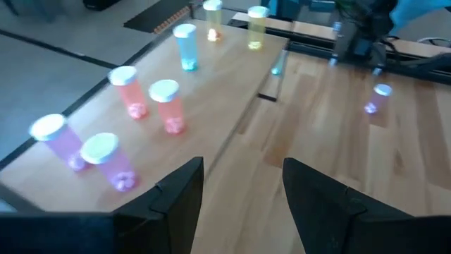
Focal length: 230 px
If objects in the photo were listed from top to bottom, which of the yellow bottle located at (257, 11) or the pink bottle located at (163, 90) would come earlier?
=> the yellow bottle
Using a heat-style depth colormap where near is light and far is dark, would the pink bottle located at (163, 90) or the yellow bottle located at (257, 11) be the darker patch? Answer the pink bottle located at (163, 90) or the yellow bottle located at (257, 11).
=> the yellow bottle
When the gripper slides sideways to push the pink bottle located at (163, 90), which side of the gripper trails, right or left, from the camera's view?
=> right
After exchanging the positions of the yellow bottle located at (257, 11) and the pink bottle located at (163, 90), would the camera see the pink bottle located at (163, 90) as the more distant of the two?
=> yes
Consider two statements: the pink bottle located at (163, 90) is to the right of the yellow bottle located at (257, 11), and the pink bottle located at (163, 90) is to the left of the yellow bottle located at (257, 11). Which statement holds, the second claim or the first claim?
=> the second claim
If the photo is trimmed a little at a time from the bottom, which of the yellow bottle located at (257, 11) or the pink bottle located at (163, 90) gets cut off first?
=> the pink bottle
